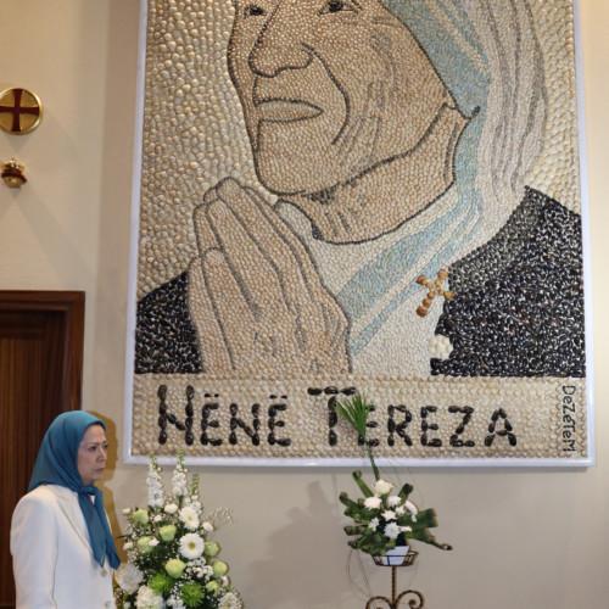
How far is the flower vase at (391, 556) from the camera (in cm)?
343.1
